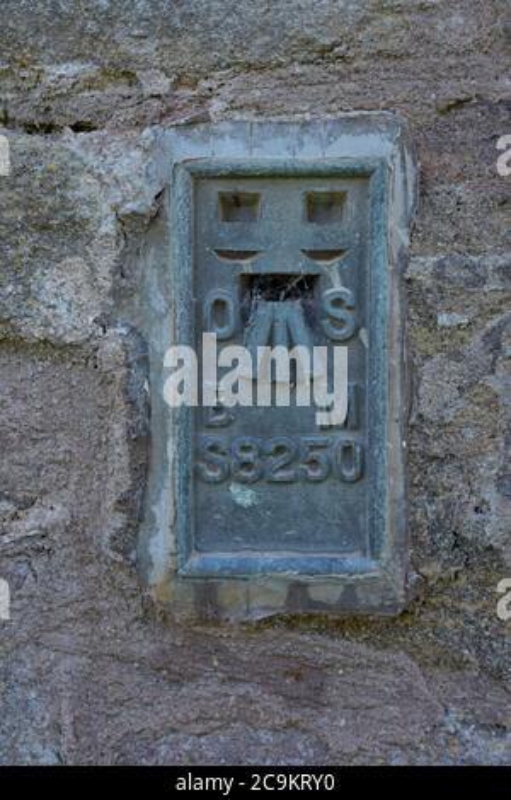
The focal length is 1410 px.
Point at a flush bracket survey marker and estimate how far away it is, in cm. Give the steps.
Location: (309, 292)
Endpoints: (281, 609), (298, 121)
Size in the image = √((298 - 281)² + (609 - 121)²) = 488 px
Real size ≈ 20.5 cm
Distance = focal length · real size / size in the image = 1410 · 20.5 / 488 = 59.2 cm
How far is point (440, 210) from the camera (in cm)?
59.2
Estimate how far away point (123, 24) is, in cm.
59.6
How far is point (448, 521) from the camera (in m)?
0.595
